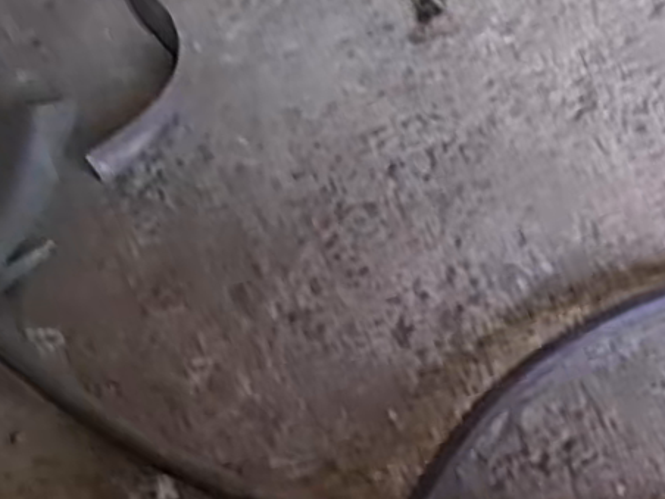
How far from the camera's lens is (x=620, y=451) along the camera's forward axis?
57.1 cm

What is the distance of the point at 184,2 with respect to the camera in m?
0.763

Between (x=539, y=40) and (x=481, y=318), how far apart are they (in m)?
0.244

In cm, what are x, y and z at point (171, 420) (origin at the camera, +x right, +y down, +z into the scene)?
(-9.8, 10.3, 58.6)

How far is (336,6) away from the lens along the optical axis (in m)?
0.766

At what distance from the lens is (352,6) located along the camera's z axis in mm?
764

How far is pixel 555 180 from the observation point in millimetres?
674

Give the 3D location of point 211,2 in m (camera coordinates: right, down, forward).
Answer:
(-0.095, -0.194, 0.766)

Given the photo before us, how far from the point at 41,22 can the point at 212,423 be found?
14.53 inches

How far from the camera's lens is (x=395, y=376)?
1.978ft

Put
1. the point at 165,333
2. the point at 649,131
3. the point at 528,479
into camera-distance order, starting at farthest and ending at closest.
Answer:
the point at 649,131 > the point at 165,333 > the point at 528,479

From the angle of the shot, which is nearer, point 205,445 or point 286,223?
point 205,445

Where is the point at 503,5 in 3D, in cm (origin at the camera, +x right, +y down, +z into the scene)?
(13.5, -19.2, 76.0)

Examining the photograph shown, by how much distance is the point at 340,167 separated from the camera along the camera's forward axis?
688 mm

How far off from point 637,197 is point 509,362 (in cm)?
15.8

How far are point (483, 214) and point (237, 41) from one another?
0.783ft

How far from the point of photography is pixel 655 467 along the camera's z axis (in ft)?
1.853

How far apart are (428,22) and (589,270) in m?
0.243

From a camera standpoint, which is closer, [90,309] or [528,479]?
[528,479]

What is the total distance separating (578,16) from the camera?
75.3cm

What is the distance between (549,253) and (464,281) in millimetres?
63

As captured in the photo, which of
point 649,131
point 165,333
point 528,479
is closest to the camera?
point 528,479

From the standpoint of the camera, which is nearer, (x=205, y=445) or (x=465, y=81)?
(x=205, y=445)
